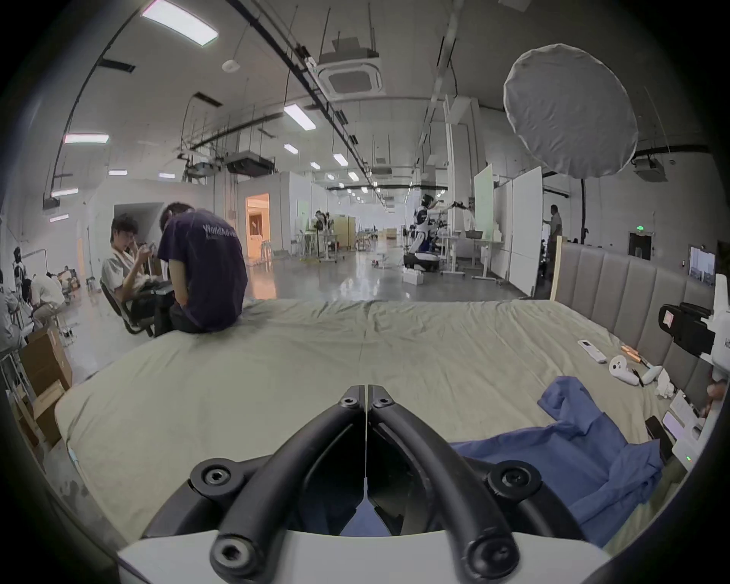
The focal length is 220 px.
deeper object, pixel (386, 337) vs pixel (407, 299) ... Pixel (407, 299)
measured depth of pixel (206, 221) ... 0.63 meters
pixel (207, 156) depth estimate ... 4.65 meters
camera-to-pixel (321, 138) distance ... 5.90 meters
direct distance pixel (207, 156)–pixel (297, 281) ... 5.53 meters
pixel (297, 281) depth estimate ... 3.76 meters
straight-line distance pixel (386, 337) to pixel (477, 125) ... 7.02 meters
